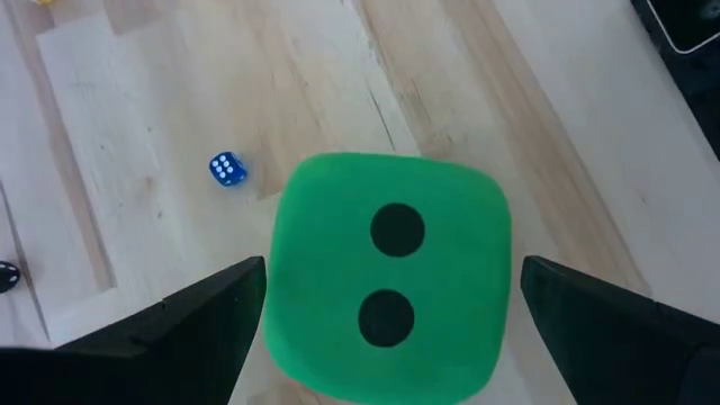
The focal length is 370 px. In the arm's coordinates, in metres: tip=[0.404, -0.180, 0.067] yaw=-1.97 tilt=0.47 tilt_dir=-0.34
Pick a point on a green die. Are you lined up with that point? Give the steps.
Green die: at (388, 282)
Where the gripper would land: (396, 269)
Error right in the picture ≈ -0.003 m
Error up in the picture ≈ -0.003 m
Picture right, in the arm's axes = (cos(yaw), sin(yaw)) = (cos(-1.97), sin(-1.97)) = (-0.389, -0.921)
Picture up, in the arm's axes = (-sin(yaw), cos(yaw)) = (0.921, -0.389)
Move = error right · picture right + error up · picture up = -0.003 · (-0.389, -0.921) + (-0.003) · (0.921, -0.389) = (-0.002, 0.004) m
New position = tip + move = (0.404, -0.180) + (-0.002, 0.004) = (0.402, -0.176) m
Length of the move = √((-0.002)² + 0.004²) = 0.004 m
Lined up (within 0.02 m)? 0.004 < 0.02, so yes
